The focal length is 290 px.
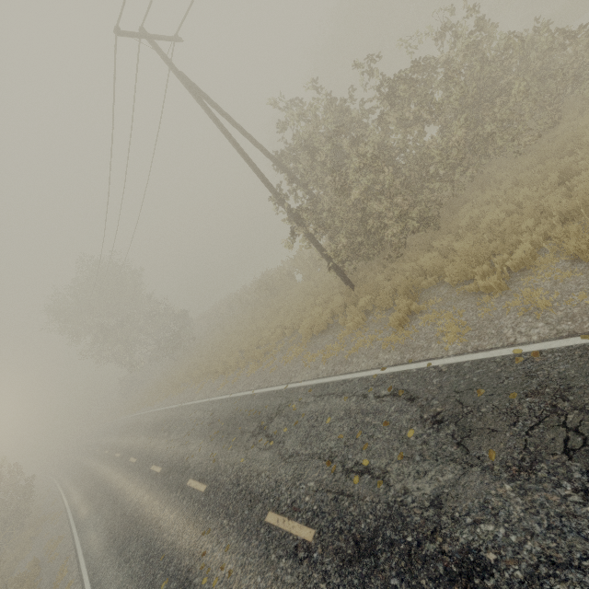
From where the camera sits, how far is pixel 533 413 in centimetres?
413

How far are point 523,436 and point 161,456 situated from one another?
1449 centimetres

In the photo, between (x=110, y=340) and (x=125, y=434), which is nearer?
(x=125, y=434)

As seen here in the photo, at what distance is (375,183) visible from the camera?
34.1ft

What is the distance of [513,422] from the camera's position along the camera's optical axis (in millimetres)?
4219

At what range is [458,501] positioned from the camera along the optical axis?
3939 millimetres

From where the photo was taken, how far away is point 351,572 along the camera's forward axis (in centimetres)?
421

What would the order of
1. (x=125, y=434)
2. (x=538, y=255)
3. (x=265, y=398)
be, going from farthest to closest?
1. (x=125, y=434)
2. (x=265, y=398)
3. (x=538, y=255)

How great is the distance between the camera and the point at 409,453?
4980mm

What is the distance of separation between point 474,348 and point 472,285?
6.32 feet

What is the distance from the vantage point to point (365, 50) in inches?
1375

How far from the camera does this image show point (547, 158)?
30.4ft

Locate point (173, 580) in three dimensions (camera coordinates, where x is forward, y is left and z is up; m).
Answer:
(6.80, 2.79, -6.60)

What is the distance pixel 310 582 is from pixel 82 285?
33.3 metres

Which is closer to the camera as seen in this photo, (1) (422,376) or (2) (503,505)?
(2) (503,505)

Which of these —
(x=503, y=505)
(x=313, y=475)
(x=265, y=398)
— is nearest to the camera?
(x=503, y=505)

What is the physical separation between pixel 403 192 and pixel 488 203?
2.70 metres

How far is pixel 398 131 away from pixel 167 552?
14558mm

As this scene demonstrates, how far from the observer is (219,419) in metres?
12.1

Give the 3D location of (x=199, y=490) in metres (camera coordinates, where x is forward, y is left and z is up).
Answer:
(8.88, 2.87, -5.93)

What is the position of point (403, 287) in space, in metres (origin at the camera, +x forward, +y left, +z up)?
(8.72, -3.23, 0.20)

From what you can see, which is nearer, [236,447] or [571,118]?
[236,447]
